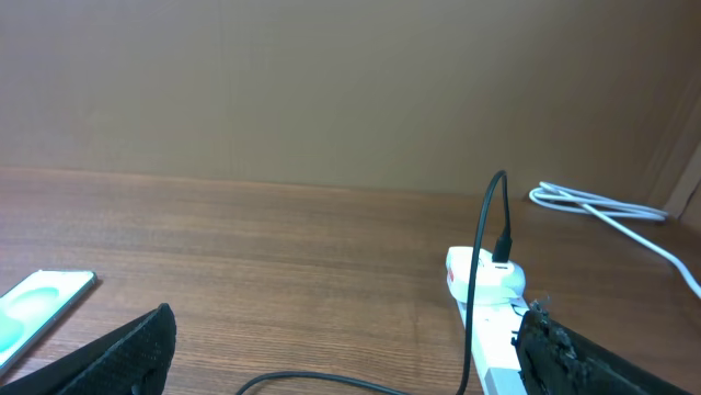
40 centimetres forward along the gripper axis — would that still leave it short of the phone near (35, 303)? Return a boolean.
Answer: false
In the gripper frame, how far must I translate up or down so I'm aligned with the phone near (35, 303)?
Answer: For the arm to point straight at the phone near (35, 303), its up/down shift in gripper coordinates is 16.1 centimetres down.
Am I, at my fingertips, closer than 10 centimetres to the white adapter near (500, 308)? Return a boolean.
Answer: false
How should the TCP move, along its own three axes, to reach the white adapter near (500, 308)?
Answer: You'd move 14.4 centimetres right, 16.4 centimetres down and 19.0 centimetres forward.
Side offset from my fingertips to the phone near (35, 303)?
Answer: Close to 29.9 centimetres left.
